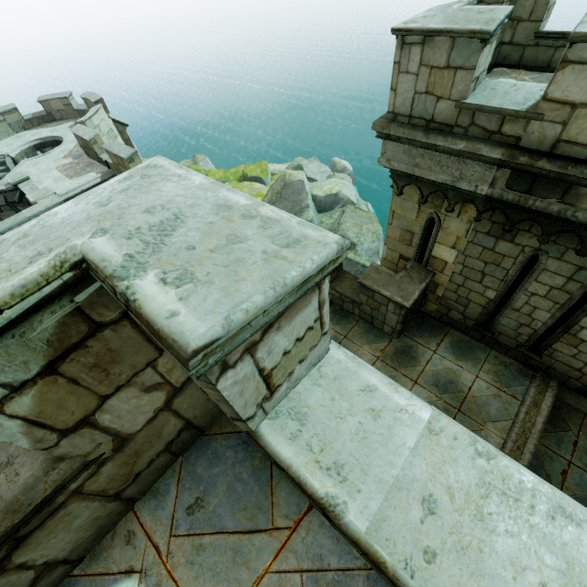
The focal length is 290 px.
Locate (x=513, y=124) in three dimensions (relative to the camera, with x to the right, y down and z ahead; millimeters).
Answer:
(3038, -2340, 4059)

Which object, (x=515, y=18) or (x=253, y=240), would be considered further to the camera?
(x=515, y=18)

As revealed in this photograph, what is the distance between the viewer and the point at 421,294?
7.06 m

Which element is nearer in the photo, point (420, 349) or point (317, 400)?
point (317, 400)

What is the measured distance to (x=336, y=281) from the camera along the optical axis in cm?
810

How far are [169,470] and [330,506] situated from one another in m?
1.40

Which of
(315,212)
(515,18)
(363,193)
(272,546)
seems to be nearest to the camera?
(272,546)

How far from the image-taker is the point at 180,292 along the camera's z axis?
828 mm

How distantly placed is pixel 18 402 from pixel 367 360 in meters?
7.03

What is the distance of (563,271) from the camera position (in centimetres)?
503

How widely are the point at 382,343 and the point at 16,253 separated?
7455 millimetres

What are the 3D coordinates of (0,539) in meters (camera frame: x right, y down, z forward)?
(-1.27, 1.07, 1.27)

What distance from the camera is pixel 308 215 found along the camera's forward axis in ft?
85.7

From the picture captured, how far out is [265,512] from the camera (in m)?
1.81

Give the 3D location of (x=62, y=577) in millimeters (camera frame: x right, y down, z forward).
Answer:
(-1330, 1637, 1692)

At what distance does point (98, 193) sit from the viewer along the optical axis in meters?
1.38

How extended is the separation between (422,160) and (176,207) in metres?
5.27

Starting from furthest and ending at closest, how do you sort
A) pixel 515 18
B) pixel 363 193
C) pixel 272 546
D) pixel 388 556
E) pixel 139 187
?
1. pixel 363 193
2. pixel 515 18
3. pixel 272 546
4. pixel 139 187
5. pixel 388 556

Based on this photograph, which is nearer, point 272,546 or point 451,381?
point 272,546

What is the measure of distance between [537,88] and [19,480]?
21.2ft

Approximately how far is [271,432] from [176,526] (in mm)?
1147

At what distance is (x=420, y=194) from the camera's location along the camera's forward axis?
5.92 meters

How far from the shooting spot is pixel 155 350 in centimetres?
142
